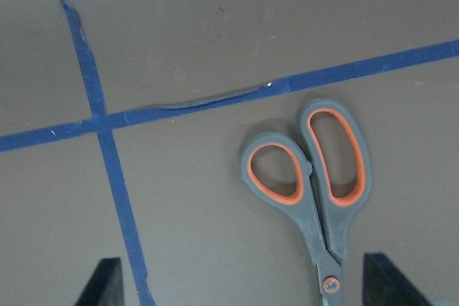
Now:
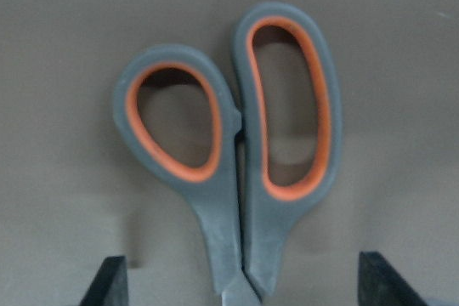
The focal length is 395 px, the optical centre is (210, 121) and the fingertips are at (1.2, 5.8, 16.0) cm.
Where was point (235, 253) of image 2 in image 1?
[320, 239]
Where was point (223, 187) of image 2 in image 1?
[307, 204]
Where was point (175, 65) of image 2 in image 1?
[270, 144]
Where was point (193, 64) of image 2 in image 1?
[279, 141]
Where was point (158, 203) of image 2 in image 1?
[269, 218]
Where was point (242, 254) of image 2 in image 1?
[324, 239]
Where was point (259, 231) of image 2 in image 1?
[332, 225]
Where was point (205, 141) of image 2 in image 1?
[292, 180]
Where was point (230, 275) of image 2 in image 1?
[320, 253]
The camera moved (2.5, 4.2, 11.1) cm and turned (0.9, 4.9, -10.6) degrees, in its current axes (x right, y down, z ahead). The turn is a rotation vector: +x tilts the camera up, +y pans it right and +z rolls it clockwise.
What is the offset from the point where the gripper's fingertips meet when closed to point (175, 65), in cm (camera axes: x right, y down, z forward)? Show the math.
In image 1: (270, 144)
Lens distortion: small
Without the rotation = (270, 144) rotated by (-0.9, -4.9, 10.6) degrees = (230, 157)
Parallax in y = 157 - 65 = 92 px
Pixels from centre = 157 - 121 = 36 px
Depth = (focal length * move down - pixels from centre * move ahead) / parallax = (395 * 4.2 - 36 * 11.1) / 92 = (1659 - 399.6) / 92 = 1259.4 / 92 = 13.7 cm
Right of the camera = (x - centre x) * depth / focal length = (175 - 210) * 13.7 / 395 = -1.2 cm
Down from the camera = (y - centre y) * depth / focal length = (65 - 121) * 13.7 / 395 = -1.9 cm
From the fingertips = (right, down, depth) - fingertips = (-1.2, -1.9, 13.7) - (1.2, 5.8, 16.0) = (-2.4, -7.7, -2.3) cm
Between the fingers? no
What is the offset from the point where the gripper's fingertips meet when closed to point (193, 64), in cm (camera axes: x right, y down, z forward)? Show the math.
In image 1: (279, 141)
Lens distortion: small
Without the rotation = (279, 141) rotated by (-0.9, -4.9, 10.6) degrees = (240, 156)
Parallax in y = 156 - 64 = 92 px
Pixels from centre = 156 - 121 = 35 px
Depth = (focal length * move down - pixels from centre * move ahead) / parallax = (395 * 4.2 - 35 * 11.1) / 92 = (1659 - 388.5) / 92 = 1270.5 / 92 = 13.8 cm
Right of the camera = (x - centre x) * depth / focal length = (193 - 210) * 13.8 / 395 = -0.6 cm
Down from the camera = (y - centre y) * depth / focal length = (64 - 121) * 13.8 / 395 = -2.0 cm
From the fingertips = (right, down, depth) - fingertips = (-0.6, -2.0, 13.8) - (1.2, 5.8, 16.0) = (-1.8, -7.8, -2.2) cm
Between the fingers? no
